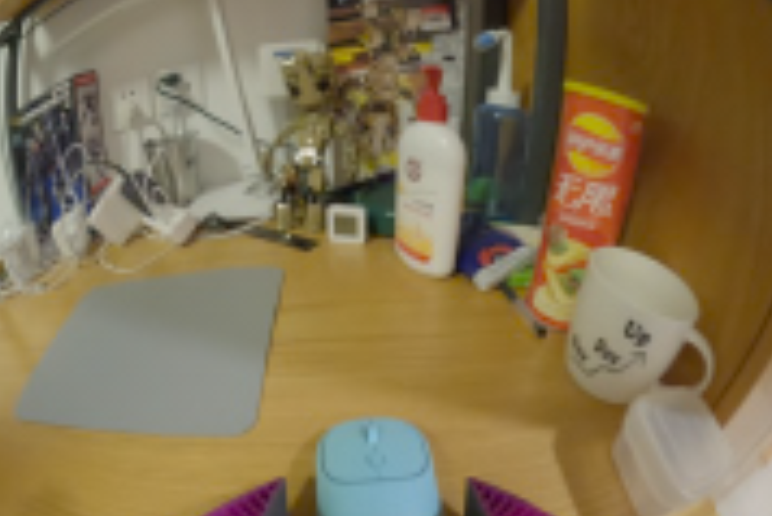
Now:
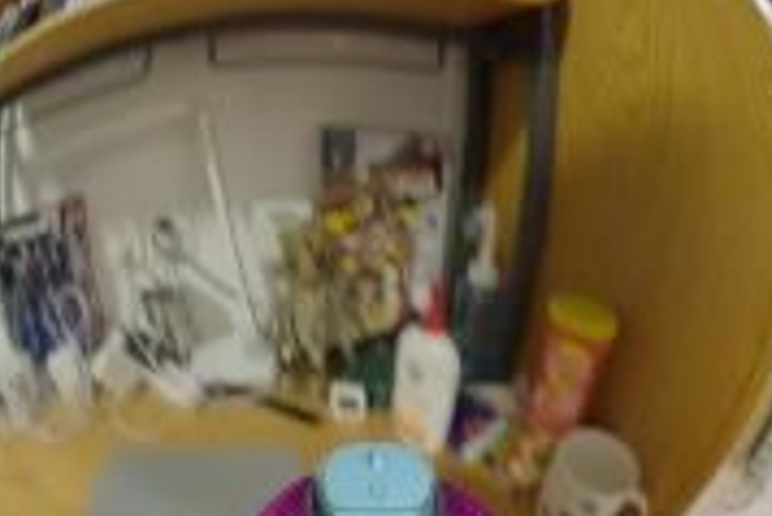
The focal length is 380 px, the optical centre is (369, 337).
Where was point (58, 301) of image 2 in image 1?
[64, 162]
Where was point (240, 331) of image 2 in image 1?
[245, 173]
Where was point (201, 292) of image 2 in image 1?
[208, 141]
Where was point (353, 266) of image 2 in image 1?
[363, 98]
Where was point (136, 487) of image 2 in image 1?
[103, 316]
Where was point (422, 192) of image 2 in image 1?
[437, 29]
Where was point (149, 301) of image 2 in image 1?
[152, 147]
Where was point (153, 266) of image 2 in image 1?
[162, 121]
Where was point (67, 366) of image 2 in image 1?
[67, 224]
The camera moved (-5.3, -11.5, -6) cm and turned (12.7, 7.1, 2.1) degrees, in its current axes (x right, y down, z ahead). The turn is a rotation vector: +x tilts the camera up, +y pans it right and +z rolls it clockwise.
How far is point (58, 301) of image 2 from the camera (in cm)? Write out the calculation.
In image 1: (64, 162)
Lens distortion: too large to triangulate
Estimated depth ≈ 46.6 cm
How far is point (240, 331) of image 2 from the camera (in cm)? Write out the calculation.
In image 1: (245, 173)
Lens distortion: too large to triangulate
Estimated depth ≈ 64.0 cm
